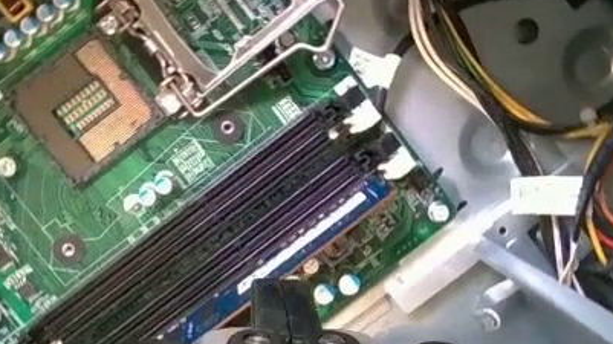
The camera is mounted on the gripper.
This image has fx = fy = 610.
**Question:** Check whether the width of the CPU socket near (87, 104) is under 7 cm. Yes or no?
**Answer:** yes

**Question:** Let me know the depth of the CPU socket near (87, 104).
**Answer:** approx. 21.9 cm

